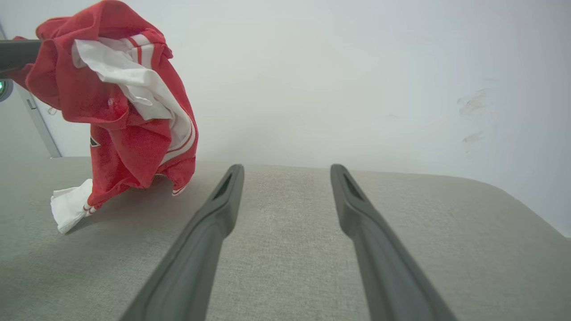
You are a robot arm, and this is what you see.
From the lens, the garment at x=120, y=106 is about 19cm away.
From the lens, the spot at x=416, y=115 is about 54cm away.
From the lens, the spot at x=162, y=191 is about 36cm away.
